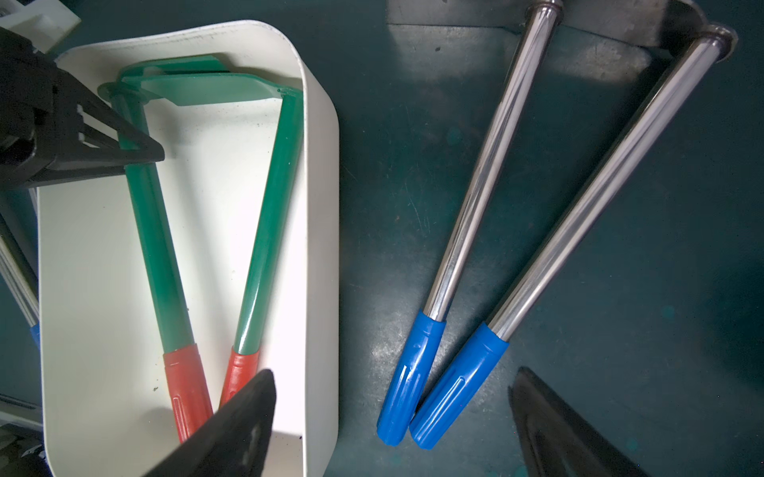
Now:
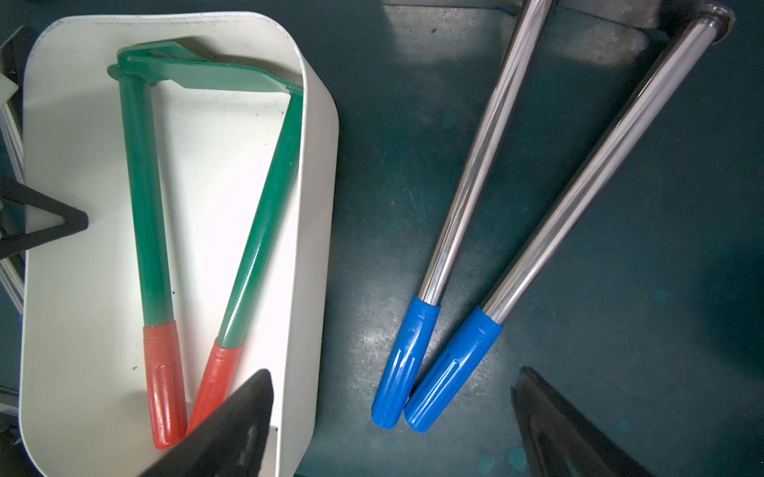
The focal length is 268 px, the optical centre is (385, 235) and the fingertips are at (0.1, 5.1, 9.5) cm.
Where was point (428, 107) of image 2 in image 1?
[432, 124]
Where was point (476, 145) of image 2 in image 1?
[481, 160]
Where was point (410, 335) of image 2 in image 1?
[415, 351]
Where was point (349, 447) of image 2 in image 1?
[354, 463]
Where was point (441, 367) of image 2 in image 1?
[446, 384]
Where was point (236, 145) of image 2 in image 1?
[240, 159]
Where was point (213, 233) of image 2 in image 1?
[223, 243]
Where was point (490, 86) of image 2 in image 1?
[494, 102]
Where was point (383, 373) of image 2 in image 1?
[388, 389]
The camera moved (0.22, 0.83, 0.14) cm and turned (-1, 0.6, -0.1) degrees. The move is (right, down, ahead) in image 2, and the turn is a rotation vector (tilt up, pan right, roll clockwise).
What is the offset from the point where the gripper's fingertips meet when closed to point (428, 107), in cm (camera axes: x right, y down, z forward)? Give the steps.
In image 1: (432, 124)
Lens distortion: small, but non-square pixels can throw off triangulation
Estimated depth ≈ 23.8 cm
Right of the camera ≈ 3.8 cm
Down from the camera ≈ -10.6 cm
Offset = (right, down, depth) - fingertips = (3.8, -10.6, 23.8) - (0.1, 5.1, 9.5) = (3.7, -15.7, 14.3) cm
Would closing now pinch that exact spot? no
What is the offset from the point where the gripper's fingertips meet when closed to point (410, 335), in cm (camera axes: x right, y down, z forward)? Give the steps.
In image 1: (415, 351)
Lens distortion: small, but non-square pixels can throw off triangulation
Estimated depth ≈ 22.8 cm
Right of the camera ≈ 2.1 cm
Down from the camera ≈ 8.0 cm
Offset = (right, down, depth) - fingertips = (2.1, 8.0, 22.8) - (0.1, 5.1, 9.5) = (2.0, 2.9, 13.3) cm
Would closing now pinch that exact spot? no
